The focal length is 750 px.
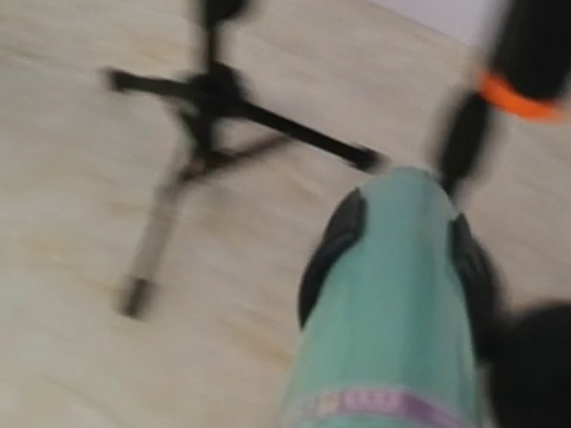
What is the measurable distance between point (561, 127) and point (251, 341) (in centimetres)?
29.6

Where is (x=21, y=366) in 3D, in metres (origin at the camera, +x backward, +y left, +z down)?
(-0.375, 0.136, 0.078)

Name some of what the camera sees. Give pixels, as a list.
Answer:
- green mic [394, 349]

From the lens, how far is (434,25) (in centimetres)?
59.6

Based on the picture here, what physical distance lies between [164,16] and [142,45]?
0.126 feet

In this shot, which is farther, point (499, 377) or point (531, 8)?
point (499, 377)

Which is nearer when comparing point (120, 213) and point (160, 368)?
point (160, 368)

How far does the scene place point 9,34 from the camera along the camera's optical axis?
539 mm

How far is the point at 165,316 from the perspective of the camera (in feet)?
1.327

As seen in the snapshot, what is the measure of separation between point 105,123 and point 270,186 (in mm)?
120

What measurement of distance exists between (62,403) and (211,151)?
6.49 inches

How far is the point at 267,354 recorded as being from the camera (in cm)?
39.6

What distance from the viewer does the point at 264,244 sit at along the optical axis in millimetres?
443

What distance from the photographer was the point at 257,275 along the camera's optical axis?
42.8 cm

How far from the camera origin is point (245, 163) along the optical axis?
1.578 feet

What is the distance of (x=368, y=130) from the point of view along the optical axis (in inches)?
20.24

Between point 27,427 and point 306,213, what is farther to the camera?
point 306,213

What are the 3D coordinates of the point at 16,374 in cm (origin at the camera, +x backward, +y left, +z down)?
(-37.2, 13.8, 8.2)
